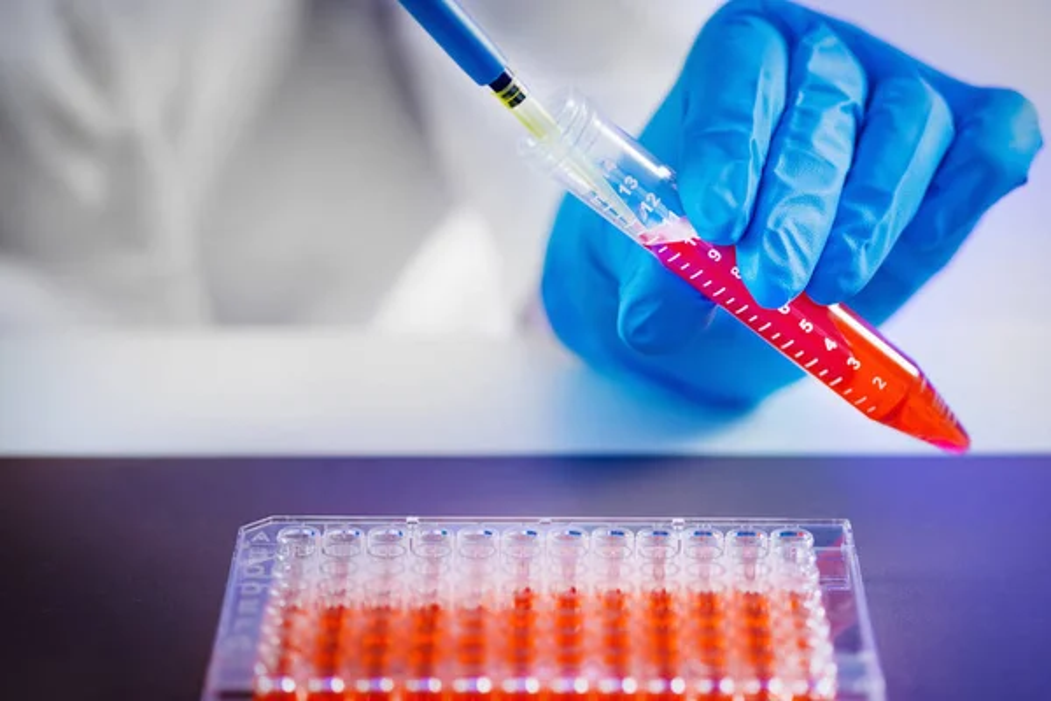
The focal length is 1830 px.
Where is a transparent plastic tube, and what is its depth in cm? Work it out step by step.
Pixel: (722, 284)
Edge pixels: (547, 130), (964, 449)
Size in pixels = sqrt((964 - 547)^2 + (449 - 130)^2) = 525 px
True size: about 11.3 cm
Depth = focal length * true size / size in pixels = 1830 * 11.3 / 525 = 39.4 cm
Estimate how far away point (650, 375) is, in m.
0.482
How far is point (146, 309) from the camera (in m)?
0.567
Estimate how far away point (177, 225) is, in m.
0.554
